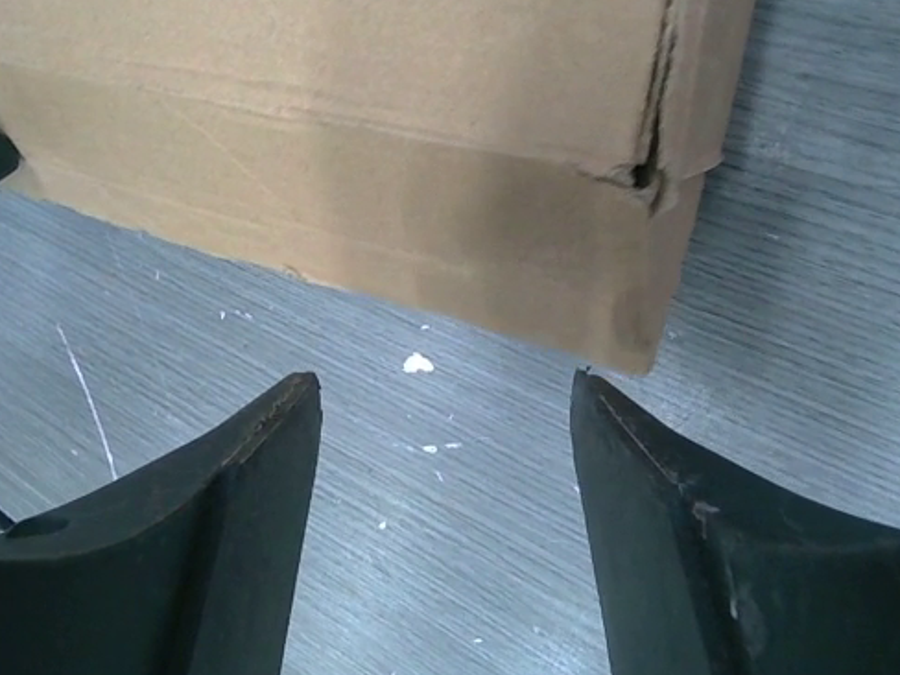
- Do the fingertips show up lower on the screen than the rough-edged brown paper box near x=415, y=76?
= yes
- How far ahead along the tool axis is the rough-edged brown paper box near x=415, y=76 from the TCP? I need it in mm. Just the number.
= 39
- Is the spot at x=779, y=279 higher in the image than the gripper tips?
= yes
